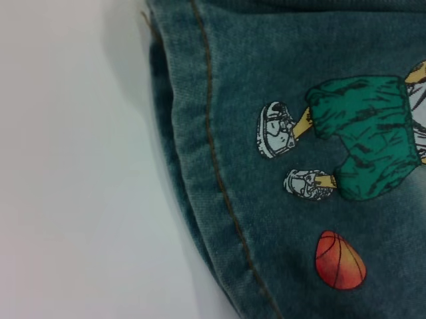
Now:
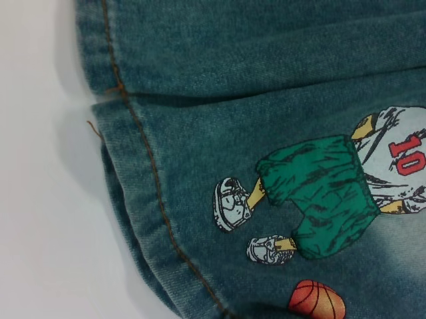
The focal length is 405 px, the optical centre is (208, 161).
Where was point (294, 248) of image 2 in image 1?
[334, 186]
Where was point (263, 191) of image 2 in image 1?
[310, 121]
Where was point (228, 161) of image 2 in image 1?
[282, 83]
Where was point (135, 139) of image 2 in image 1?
[194, 36]
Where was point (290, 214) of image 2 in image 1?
[335, 151]
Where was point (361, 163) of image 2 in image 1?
[411, 109]
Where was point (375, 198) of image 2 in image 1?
[418, 147]
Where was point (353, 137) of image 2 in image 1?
[406, 80]
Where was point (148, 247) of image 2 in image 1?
[188, 166]
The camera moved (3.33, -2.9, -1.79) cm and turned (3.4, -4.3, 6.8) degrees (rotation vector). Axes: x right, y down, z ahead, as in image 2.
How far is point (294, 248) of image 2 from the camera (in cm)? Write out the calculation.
Match in image 1: (334, 186)
Lens distortion: small
Corrected for the turn = (334, 186) rotated by (-3.4, 4.3, -6.8) degrees = (372, 194)
Disparity in x = 372 − 294 = 78 px
Pixels from centre = 372 − 208 = 164 px
Depth = (focal length × move right − pixels from centre × move ahead) / disparity = (405 × 3.33 − 164 × (-1.79)) / 78 = (1348.65 − (-293.56)) / 78 = 1642.21 / 78 = 21.1 cm
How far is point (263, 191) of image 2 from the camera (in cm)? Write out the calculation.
Match in image 1: (310, 121)
Lens distortion: small
Corrected for the turn = (310, 121) rotated by (-3.4, 4.3, -6.8) degrees = (338, 131)
Disparity in x = 338 − 263 = 75 px
Pixels from centre = 338 − 208 = 130 px
Depth = (focal length × move right − pixels from centre × move ahead) / disparity = (405 × 3.33 − 130 × (-1.79)) / 75 = (1348.65 − (-232.7)) / 75 = 1581.35 / 75 = 21.1 cm
